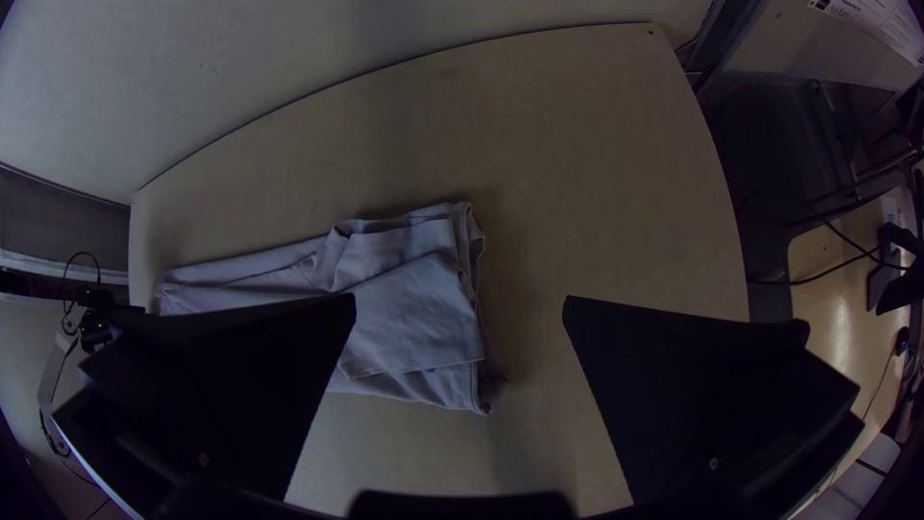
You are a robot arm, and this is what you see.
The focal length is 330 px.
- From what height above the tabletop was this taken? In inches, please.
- It's 13.6in up.
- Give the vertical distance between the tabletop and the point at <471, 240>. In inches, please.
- Its height is 0.7in.
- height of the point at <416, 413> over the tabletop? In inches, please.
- It's 0.0in up.
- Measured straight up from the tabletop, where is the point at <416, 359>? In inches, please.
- Its height is 1.1in.
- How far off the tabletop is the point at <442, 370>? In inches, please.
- Its height is 1.2in.
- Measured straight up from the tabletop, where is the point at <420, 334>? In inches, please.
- It's 1.0in up.
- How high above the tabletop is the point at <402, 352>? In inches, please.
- It's 0.9in up.
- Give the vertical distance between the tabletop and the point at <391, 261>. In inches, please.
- Its height is 1.0in.
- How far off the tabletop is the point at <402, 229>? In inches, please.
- It's 0.9in up.
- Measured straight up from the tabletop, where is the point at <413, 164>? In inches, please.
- Its height is 0.0in.
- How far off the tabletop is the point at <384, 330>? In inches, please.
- It's 0.7in up.
